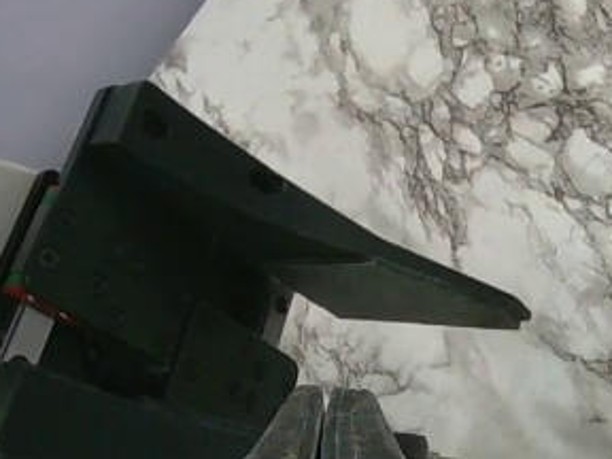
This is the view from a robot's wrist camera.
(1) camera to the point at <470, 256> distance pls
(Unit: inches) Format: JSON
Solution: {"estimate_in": 16.6}
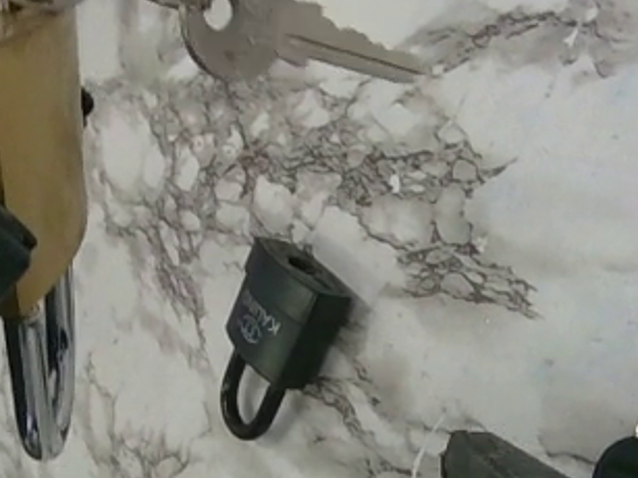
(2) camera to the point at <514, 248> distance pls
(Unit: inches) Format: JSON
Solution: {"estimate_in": 11.6}
